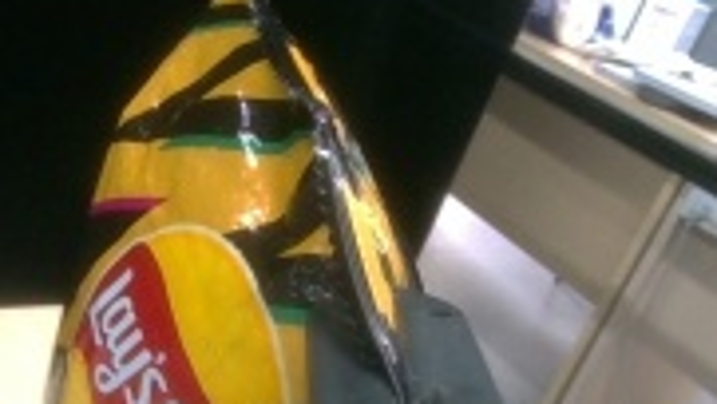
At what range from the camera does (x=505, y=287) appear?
272.7 centimetres

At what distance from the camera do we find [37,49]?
119.5 centimetres

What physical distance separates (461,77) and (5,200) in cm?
79.8

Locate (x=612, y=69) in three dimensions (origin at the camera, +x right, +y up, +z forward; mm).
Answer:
(544, 281, 1948)

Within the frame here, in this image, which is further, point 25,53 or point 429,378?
point 25,53

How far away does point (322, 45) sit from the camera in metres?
1.545

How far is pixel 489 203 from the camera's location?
2177mm

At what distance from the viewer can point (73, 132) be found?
50.80 inches

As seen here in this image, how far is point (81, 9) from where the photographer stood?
1.212 metres

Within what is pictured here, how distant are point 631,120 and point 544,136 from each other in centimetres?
75.9

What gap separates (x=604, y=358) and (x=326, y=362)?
6.332ft

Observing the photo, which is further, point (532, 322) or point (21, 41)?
point (532, 322)

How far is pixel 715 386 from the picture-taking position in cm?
172.6

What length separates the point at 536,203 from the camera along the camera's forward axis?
2.058m

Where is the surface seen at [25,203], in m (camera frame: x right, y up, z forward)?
(-0.506, -0.003, 1.285)

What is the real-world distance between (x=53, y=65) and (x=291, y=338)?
3.945ft
